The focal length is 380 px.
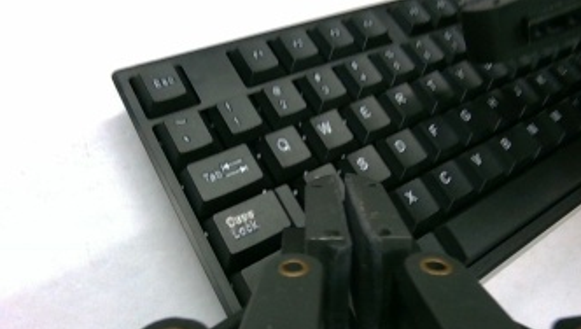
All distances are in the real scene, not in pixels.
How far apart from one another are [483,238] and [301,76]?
0.304 feet

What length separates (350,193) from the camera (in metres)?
0.10

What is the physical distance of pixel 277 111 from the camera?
0.462ft

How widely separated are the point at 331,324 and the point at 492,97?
0.458 feet

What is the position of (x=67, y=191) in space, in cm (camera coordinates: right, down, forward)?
(-7.7, 1.0, 13.4)

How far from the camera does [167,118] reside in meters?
0.13

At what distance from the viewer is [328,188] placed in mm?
96

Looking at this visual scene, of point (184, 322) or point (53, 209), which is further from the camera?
point (53, 209)

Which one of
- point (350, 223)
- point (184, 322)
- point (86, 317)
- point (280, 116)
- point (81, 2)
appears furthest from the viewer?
point (81, 2)

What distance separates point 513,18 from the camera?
0.13m

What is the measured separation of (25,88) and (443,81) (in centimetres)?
17.0

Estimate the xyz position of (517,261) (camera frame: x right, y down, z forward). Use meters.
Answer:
(0.095, 0.041, 0.152)

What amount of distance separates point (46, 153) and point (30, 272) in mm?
43

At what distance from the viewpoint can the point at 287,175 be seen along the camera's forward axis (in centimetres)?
13.2

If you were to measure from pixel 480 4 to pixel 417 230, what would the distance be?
3.29 inches

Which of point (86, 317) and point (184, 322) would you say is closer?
point (184, 322)

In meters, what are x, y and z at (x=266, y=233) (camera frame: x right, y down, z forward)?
(-0.007, 0.022, 0.119)

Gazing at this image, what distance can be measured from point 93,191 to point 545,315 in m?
0.18

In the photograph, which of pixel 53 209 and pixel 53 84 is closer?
pixel 53 209

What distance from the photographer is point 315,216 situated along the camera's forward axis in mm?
84

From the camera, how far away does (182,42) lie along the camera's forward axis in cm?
17.7

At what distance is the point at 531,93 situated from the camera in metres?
0.17

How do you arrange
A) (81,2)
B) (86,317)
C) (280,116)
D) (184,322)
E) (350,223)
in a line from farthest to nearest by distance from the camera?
1. (81,2)
2. (280,116)
3. (86,317)
4. (350,223)
5. (184,322)
